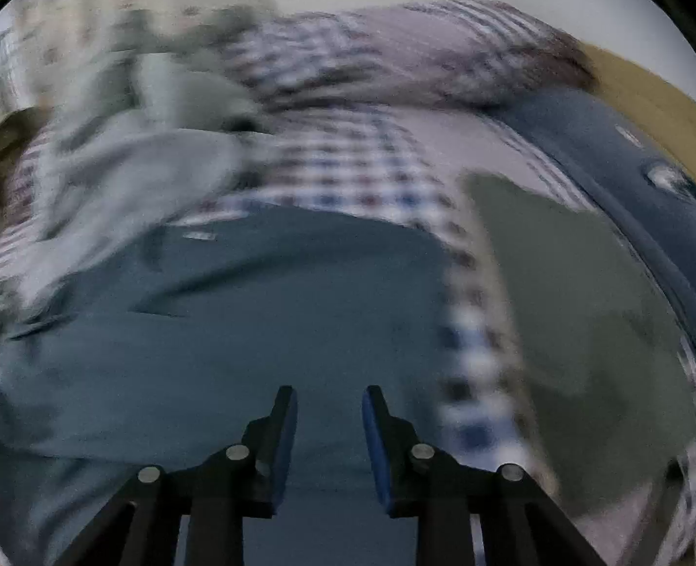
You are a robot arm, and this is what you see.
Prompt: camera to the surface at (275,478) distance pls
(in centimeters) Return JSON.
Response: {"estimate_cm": 6.3}

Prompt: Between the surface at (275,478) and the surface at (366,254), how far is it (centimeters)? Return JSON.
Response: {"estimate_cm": 24.9}

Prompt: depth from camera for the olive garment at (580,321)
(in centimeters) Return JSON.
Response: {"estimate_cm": 19.5}

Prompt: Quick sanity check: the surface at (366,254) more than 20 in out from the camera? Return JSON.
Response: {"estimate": false}

